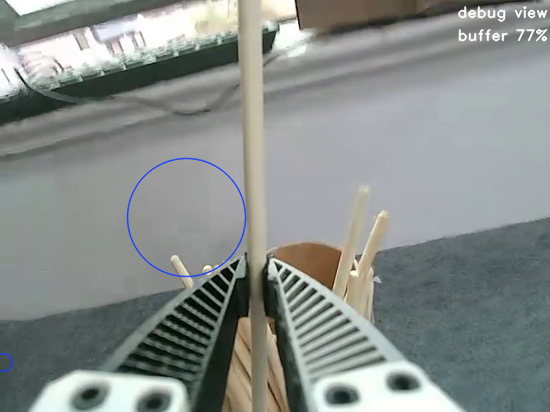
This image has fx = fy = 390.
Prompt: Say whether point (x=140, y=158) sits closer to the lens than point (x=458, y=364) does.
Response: No

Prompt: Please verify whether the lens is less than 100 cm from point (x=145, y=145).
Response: Yes

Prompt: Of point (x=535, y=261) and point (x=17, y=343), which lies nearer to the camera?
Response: point (x=535, y=261)

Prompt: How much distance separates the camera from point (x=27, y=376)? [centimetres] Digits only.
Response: 49.5

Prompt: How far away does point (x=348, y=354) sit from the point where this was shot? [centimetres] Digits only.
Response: 8.4

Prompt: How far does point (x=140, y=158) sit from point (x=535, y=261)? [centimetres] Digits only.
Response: 45.5

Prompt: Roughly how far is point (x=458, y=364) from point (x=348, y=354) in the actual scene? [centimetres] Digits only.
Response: 32.6

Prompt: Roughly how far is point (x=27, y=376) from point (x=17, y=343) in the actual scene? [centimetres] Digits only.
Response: 7.9

